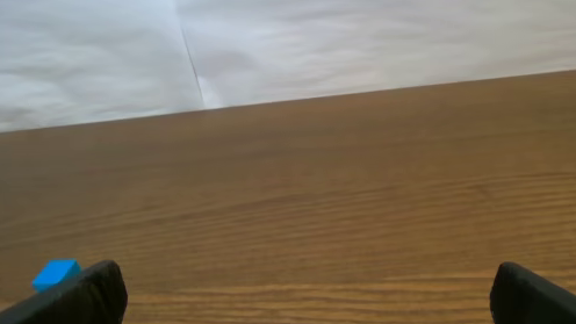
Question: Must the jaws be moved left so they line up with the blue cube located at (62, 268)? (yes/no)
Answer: yes

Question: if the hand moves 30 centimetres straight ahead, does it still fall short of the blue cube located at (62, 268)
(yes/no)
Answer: no

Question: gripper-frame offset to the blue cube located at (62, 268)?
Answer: left: 21.9 centimetres, then down: 16.4 centimetres, then forward: 17.1 centimetres

